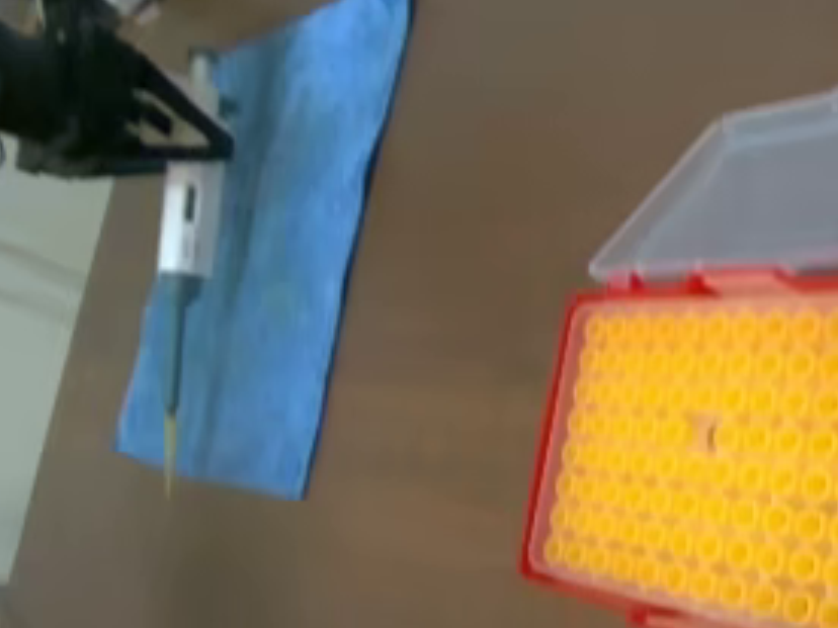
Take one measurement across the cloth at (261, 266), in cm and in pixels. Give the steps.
Real span ~ 30.1 cm
Endpoints: (214, 481), (319, 10)
Apparent span = sqrt((319 - 214)**2 + (481 - 10)**2) = 483 px
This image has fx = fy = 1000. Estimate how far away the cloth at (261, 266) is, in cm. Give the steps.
Depth = focal length * real span / apparent span = 1000 * 30.1 / 483 = 62.3 cm
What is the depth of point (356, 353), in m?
0.503
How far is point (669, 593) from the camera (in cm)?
24.5
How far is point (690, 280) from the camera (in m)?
0.262
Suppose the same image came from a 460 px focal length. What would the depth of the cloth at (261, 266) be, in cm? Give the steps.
Depth = focal length * real span / apparent span = 460 * 30.1 / 483 = 28.7 cm
